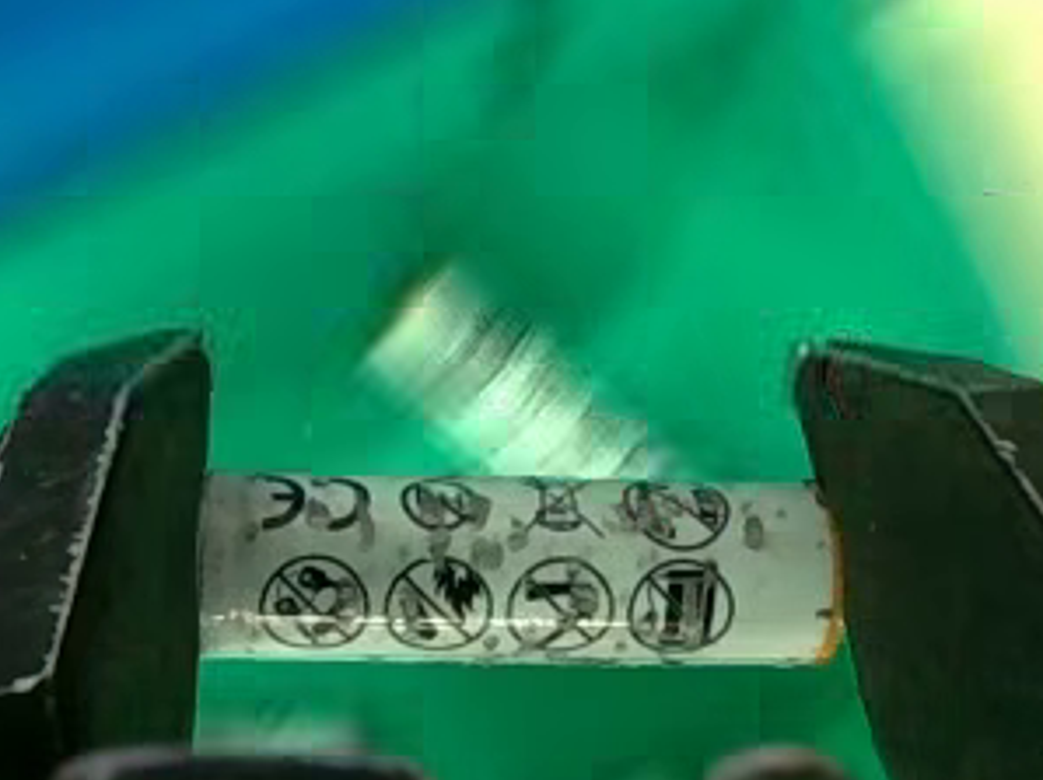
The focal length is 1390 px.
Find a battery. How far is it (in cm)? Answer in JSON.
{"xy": [320, 564], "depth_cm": 10.2}
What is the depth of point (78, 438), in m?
0.078
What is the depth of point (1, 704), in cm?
6.2
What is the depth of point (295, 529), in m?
0.103
